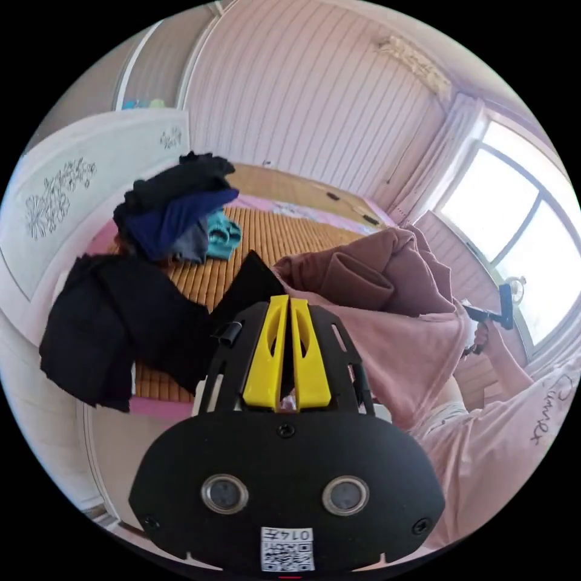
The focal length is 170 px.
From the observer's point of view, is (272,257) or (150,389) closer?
(150,389)

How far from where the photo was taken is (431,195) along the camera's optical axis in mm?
1633

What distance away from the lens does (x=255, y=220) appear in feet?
2.719

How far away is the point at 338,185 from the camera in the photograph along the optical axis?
195.7 cm

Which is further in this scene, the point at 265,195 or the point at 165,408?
the point at 265,195

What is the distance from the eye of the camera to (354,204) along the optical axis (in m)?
1.674

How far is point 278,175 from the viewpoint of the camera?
5.057 ft

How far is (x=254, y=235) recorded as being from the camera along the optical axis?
74.3 centimetres

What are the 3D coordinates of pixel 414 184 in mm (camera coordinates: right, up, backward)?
(1740, 1591, -1747)

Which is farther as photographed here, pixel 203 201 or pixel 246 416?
pixel 203 201

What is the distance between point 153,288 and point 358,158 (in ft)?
8.110

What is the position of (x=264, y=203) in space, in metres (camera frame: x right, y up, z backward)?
(-0.182, 0.605, -1.004)

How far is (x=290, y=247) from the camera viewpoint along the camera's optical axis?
0.765 meters

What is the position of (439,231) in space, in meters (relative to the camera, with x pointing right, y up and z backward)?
(1.916, 0.848, -1.638)

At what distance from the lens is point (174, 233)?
1.276 ft

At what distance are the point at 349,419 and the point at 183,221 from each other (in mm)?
540

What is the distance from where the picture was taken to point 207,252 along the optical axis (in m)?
0.560

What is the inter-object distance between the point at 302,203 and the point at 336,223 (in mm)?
303

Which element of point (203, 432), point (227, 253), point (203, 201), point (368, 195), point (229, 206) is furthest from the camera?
point (368, 195)

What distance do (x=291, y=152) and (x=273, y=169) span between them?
29.1 centimetres

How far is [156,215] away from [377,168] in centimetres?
255.2

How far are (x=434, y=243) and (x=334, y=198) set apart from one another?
1.493 m

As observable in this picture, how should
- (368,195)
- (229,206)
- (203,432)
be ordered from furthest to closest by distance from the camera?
(368,195) > (229,206) > (203,432)
